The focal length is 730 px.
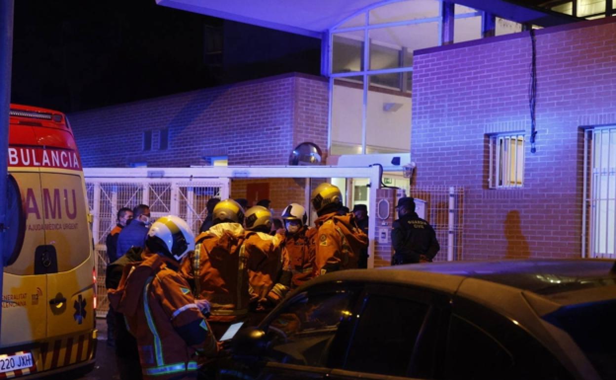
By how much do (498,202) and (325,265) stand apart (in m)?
4.34

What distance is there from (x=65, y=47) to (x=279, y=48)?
1650cm

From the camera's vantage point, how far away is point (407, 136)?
14.8 meters

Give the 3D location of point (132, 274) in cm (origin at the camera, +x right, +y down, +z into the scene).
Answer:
(-112, 54, 468)

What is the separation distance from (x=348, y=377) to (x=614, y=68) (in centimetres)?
791

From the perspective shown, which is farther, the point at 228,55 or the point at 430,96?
the point at 228,55

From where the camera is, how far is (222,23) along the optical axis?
73.9ft

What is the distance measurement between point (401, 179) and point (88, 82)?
19.3 meters

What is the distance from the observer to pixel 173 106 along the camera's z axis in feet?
54.0

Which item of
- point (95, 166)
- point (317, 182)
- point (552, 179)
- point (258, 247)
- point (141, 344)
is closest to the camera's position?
point (141, 344)

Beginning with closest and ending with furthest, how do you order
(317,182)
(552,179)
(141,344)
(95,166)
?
(141,344), (552,179), (317,182), (95,166)

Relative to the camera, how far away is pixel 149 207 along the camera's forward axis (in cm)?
1100

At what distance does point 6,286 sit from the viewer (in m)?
5.97

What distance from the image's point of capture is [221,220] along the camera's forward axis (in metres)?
7.15

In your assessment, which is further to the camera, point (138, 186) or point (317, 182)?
point (317, 182)

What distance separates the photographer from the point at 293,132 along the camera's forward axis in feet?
46.2

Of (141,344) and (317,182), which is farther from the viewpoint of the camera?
(317,182)

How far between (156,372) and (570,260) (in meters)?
2.55

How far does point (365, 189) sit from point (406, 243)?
5.10m

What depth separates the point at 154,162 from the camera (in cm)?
1706

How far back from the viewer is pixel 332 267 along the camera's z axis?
738 cm

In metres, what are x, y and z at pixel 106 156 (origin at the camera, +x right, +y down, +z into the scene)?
(-5.04, -0.83, 18.27)

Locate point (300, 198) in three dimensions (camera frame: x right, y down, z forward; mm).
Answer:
(-138, 157, 14086)
